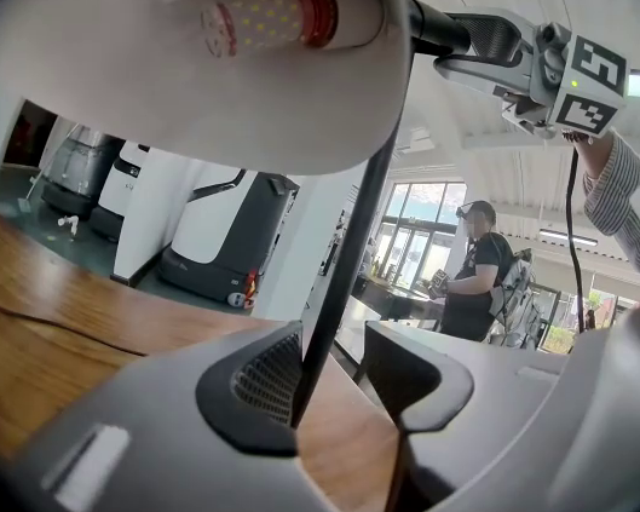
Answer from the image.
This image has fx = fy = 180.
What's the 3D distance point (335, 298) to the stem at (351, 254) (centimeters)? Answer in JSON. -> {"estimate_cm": 2.3}
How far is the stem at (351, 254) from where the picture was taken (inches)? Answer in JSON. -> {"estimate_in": 3.4}
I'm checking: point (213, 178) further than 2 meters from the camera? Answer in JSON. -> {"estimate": false}
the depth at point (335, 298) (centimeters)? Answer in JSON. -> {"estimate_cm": 9.0}
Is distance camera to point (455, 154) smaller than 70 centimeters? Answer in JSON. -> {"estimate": false}
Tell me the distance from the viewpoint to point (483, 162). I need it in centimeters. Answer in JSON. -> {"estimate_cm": 186.2}
